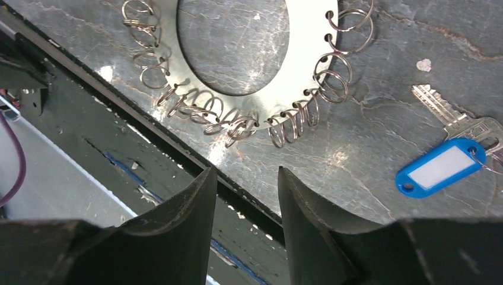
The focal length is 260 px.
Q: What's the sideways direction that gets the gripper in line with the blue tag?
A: right
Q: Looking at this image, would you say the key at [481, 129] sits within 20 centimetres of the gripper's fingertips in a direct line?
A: yes
